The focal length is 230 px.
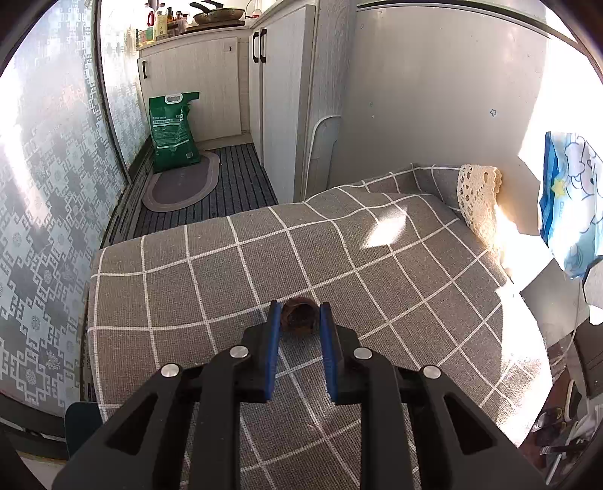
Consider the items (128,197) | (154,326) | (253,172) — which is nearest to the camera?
(154,326)

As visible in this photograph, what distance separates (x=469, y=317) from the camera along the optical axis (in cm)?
12.4

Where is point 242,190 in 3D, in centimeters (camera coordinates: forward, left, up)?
(95.0, 24.3, 25.5)

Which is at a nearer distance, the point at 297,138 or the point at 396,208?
the point at 396,208

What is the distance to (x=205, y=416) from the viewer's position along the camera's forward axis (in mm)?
49

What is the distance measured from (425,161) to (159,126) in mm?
1222

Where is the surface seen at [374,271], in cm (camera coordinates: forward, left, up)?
(14.8, -5.0, -1.4)

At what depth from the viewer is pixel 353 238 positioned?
15.5cm

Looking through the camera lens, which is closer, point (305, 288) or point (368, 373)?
point (368, 373)

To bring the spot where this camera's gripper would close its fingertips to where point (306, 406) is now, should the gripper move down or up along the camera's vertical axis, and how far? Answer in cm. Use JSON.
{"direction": "down", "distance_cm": 4.2}

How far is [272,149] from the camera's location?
714 mm

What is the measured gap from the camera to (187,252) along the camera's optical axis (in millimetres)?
135

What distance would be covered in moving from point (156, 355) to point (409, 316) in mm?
147

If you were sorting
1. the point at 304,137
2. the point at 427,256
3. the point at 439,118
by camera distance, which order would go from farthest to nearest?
the point at 304,137, the point at 439,118, the point at 427,256

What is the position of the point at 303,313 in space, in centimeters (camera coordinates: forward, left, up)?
(11.9, -0.2, -3.3)

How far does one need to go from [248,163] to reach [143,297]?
1.106 m

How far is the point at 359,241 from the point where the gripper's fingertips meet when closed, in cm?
6.3

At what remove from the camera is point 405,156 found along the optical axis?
0.254 meters

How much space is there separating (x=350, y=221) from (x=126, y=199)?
0.945 m

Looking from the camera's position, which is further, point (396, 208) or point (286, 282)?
point (396, 208)

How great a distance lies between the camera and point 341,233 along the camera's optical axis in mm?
155

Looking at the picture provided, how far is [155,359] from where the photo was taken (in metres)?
0.090

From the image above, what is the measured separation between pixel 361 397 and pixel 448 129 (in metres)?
0.245

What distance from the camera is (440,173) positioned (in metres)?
0.184

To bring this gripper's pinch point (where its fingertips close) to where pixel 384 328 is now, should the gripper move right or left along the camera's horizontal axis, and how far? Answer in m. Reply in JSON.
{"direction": "right", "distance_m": 0.051}

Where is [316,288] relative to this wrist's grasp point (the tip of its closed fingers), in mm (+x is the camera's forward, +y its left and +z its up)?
(8, -11, 11)

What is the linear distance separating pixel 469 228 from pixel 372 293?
0.118m
